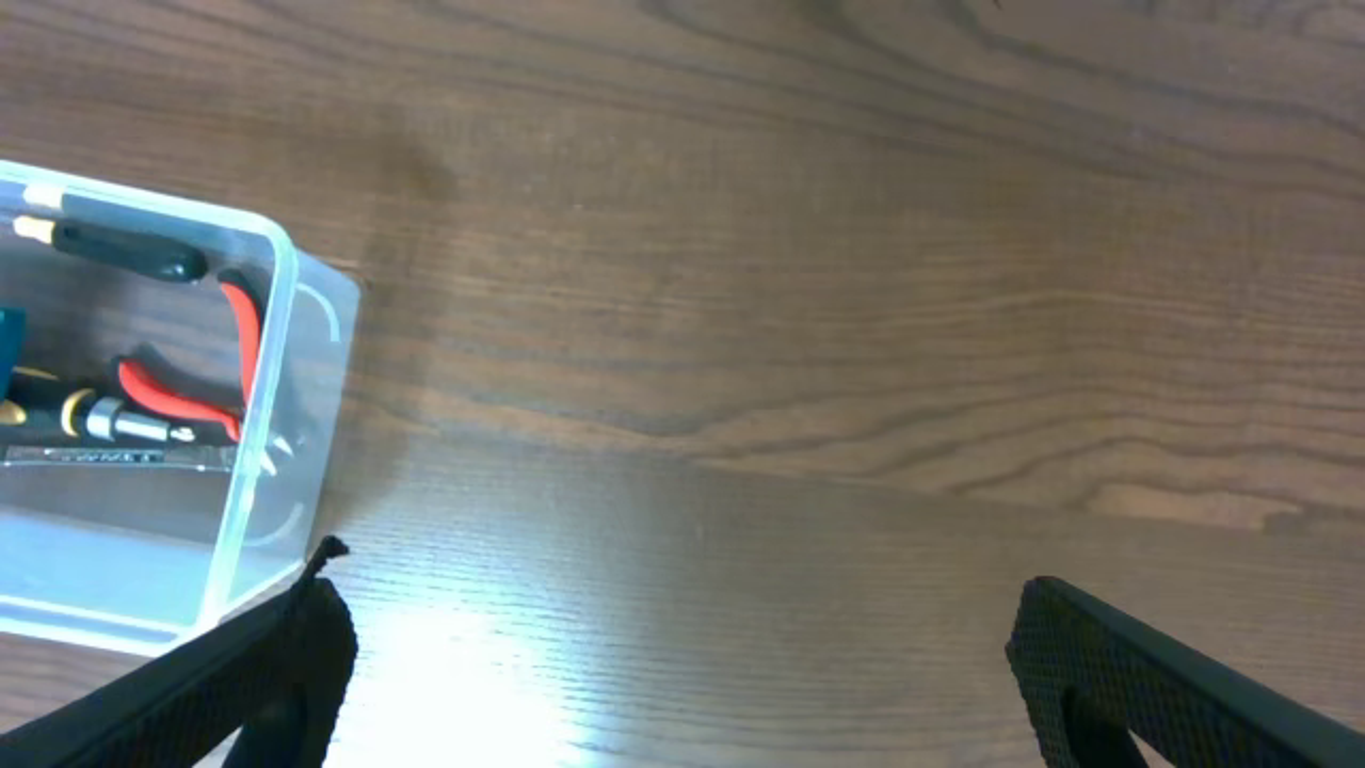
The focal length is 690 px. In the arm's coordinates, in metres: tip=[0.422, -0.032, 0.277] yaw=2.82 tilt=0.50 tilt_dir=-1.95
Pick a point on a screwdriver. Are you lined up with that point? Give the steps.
Screwdriver: at (54, 408)
Going straight down, the gripper lands at: (662, 480)
Gap right in the image ≈ -0.311 m
Gap up in the image ≈ 0.035 m
Image right, in the arm's axes = (cos(yaw), sin(yaw)) = (cos(2.82), sin(2.82)) = (-0.949, 0.316)
Image up, in the arm's axes = (-sin(yaw), cos(yaw)) = (-0.316, -0.949)
Move = gap right × image right + gap up × image up = -0.311 × (-0.949, 0.316) + 0.035 × (-0.316, -0.949) = (0.284, -0.131) m
Target = tip + move = (0.422, -0.032) + (0.284, -0.131) = (0.706, -0.163) m
Distance to move = √(0.284² + (-0.131)²) = 0.313 m
Lined up (within 0.02 m)? 0.313 ≥ 0.02, so no
